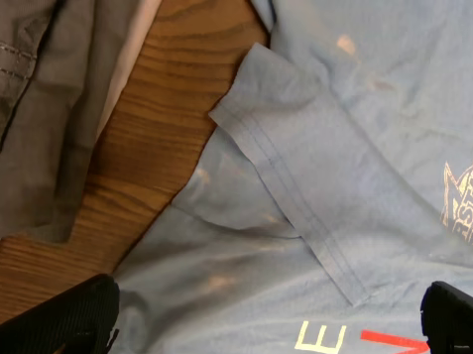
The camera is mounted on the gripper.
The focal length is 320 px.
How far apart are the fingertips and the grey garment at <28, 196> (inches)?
4.3 in

